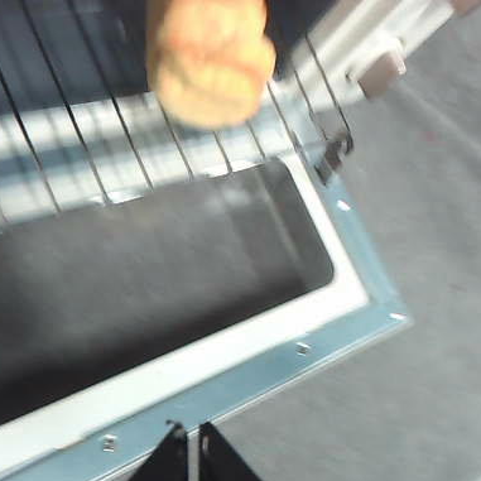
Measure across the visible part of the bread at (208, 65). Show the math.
Actual span ≈ 6.1 cm
Edges: (147, 65), (273, 65)
Span in pixels = 273 - 147 = 126 px
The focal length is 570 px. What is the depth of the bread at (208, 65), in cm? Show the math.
Distance from the camera = focal length * actual span / span in pixels = 570 * 6.1 / 126 = 27.6 cm
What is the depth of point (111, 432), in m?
0.262
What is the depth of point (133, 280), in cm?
33.4
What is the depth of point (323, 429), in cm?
36.1
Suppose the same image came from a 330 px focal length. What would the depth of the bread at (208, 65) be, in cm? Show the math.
Distance from the camera = focal length * actual span / span in pixels = 330 * 6.1 / 126 = 16.0 cm
